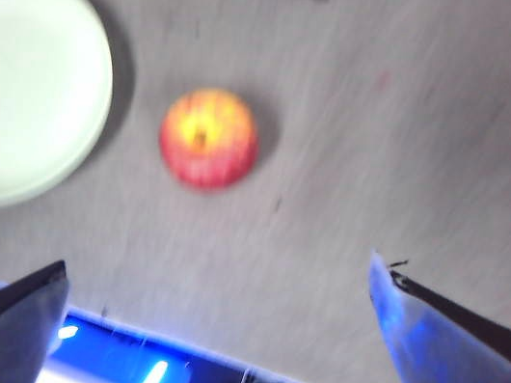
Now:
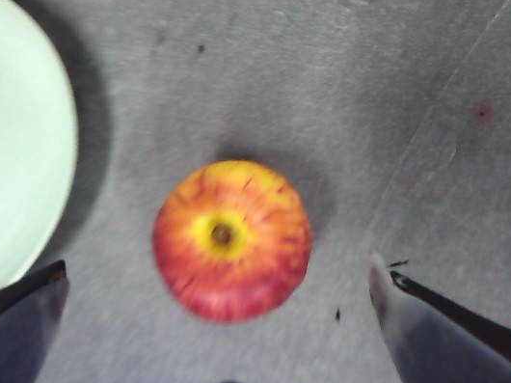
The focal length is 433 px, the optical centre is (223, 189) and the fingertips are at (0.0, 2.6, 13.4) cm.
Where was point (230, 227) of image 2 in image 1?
[206, 129]
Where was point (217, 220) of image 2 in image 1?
[198, 124]
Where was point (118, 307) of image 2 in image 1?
[134, 188]
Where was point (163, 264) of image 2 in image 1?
[164, 147]
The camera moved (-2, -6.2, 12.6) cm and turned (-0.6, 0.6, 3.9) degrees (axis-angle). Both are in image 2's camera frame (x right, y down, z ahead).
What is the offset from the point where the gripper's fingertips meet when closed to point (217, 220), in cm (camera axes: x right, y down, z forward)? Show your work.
In image 1: (198, 124)
Lens distortion: small
Corrected for the turn = (198, 124) rotated by (0.6, -0.6, -3.9) degrees = (189, 121)
Parallax in y = 121 - 220 = -99 px
Pixels from centre = 121 - 189 = -68 px
Depth = (focal length * move down - pixels from centre * move ahead) / parallax = (433 * (-6.2) - (-68) * 12.6) / (-99) = (-2684.6 - (-856.8)) / (-99) = -1827.8 / (-99) = 18.5 cm
Right of the camera = (x - centre x) * depth / focal length = (217 - 223) * 18.5 / 433 = -0.3 cm
Down from the camera = (y - centre y) * depth / focal length = (220 - 189) * 18.5 / 433 = 1.3 cm
From the fingertips = (right, down, depth) - fingertips = (-0.3, 1.3, 18.5) - (0.0, 2.6, 13.4) = (-0.3, -1.3, 5.1) cm
Is that point where the fingertips would close? no
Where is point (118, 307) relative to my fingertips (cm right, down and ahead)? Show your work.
In image 1: (134, 188)
Lens distortion: small
Corrected for the turn = (134, 188) rotated by (0.6, -0.6, -3.9) degrees = (129, 190)
Parallax in y = 190 - 307 = -117 px
Pixels from centre = 190 - 189 = 1 px
Depth = (focal length * move down - pixels from centre * move ahead) / parallax = (433 * (-6.2) - 1 * 12.6) / (-117) = (-2684.6 - 12.6) / (-117) = -2697.2 / (-117) = 23.1 cm
Right of the camera = (x - centre x) * depth / focal length = (118 - 223) * 23.1 / 433 = -5.6 cm
Down from the camera = (y - centre y) * depth / focal length = (307 - 189) * 23.1 / 433 = 6.3 cm
From the fingertips = (right, down, depth) - fingertips = (-5.6, 6.3, 23.1) - (0.0, 2.6, 13.4) = (-5.6, 3.7, 9.7) cm
Is that point where the fingertips would close? no
